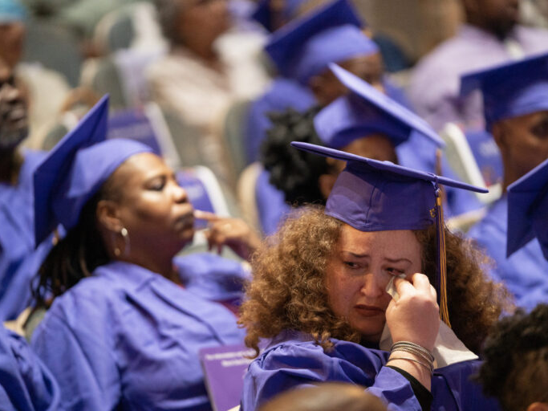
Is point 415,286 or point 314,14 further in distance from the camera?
point 314,14

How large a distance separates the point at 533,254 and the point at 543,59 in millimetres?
769

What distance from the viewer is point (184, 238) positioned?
565 centimetres

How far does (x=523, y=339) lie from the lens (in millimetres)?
3393

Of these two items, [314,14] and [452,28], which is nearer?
[314,14]

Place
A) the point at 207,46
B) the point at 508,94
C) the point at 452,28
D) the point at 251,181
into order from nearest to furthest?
1. the point at 508,94
2. the point at 251,181
3. the point at 207,46
4. the point at 452,28

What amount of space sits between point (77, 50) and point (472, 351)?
7490 mm

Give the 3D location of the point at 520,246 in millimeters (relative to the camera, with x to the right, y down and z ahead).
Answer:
(673, 111, 4777)

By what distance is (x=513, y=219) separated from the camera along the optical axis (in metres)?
4.68

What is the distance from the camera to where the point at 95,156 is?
561cm

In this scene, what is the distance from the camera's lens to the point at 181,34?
10.8m

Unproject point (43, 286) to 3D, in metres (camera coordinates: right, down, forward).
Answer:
(-0.73, 0.26, 5.57)

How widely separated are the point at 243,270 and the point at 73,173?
3.34 feet

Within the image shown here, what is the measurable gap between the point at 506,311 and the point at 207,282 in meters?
1.79

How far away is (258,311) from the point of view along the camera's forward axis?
4.01 metres

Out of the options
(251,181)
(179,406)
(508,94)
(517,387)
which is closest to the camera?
(517,387)

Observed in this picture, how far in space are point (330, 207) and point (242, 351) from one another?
3.77ft

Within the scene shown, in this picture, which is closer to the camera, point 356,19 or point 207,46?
point 356,19

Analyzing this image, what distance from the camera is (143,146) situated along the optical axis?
585 centimetres

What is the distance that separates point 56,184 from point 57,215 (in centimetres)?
10

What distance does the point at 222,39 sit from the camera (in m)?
11.9

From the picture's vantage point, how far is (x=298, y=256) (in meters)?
4.01

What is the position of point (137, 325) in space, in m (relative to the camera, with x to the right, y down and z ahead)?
(-0.40, 0.35, 5.18)
